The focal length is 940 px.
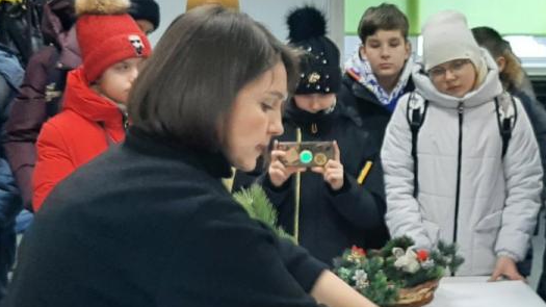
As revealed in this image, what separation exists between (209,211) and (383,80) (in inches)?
88.7

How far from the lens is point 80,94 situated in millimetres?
2693

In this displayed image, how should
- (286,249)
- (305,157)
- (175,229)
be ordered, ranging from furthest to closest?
(305,157) → (286,249) → (175,229)

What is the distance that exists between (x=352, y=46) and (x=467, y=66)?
14.9 ft

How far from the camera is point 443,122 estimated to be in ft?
8.94

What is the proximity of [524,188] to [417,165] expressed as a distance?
322mm

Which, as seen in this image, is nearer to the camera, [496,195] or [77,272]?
[77,272]

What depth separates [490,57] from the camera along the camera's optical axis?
113 inches

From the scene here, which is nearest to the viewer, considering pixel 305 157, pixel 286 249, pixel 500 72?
pixel 286 249

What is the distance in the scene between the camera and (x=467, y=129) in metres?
2.71

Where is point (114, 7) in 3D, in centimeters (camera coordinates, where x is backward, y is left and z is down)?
(-271, 43, -40)

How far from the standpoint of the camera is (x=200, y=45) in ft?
3.87

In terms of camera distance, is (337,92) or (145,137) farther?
(337,92)

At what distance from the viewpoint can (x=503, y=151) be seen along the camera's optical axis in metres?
2.71

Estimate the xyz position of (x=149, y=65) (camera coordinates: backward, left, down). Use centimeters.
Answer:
(-122, 15, -11)

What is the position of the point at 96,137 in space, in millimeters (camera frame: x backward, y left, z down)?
(-2720, 487, -41)

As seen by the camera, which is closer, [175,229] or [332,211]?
[175,229]

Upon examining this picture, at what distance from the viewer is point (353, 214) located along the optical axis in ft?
8.87

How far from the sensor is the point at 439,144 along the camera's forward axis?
2710mm

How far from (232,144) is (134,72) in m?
1.42

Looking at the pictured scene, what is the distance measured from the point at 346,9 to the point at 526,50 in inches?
58.6

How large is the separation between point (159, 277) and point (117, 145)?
0.75 ft

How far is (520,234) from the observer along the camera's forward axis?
2.67 metres
